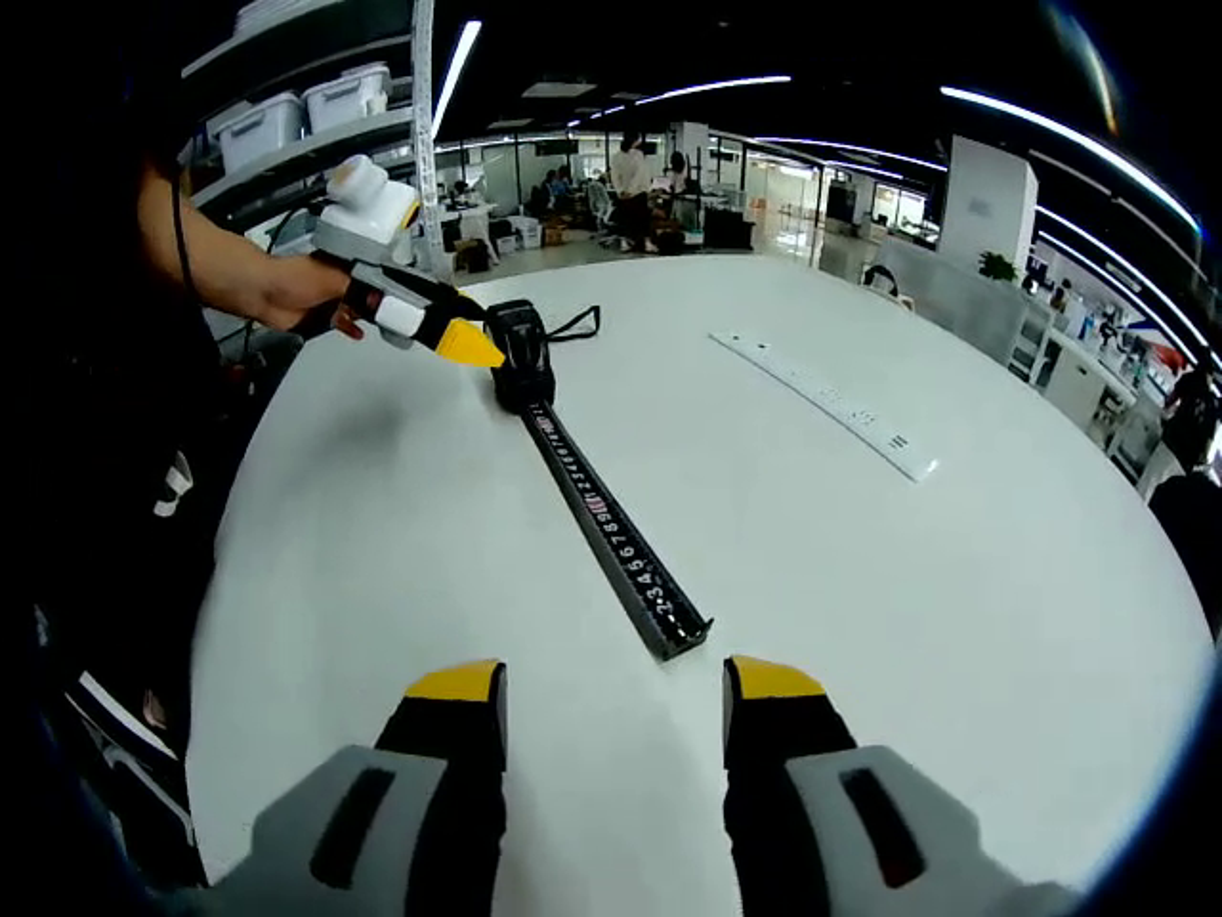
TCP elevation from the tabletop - 2 inches.
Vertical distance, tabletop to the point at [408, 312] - 4 inches.
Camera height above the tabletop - 7 inches.
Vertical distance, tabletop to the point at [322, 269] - 6 inches.
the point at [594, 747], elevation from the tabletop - 0 inches.
